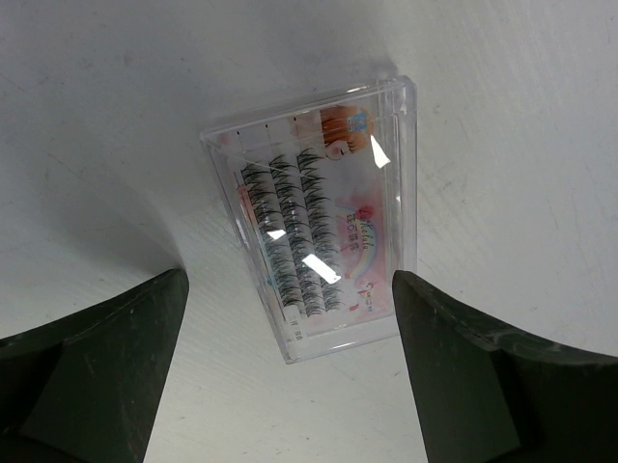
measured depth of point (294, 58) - 109 mm.
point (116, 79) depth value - 105 mm.
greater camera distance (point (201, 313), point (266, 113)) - Point (201, 313).
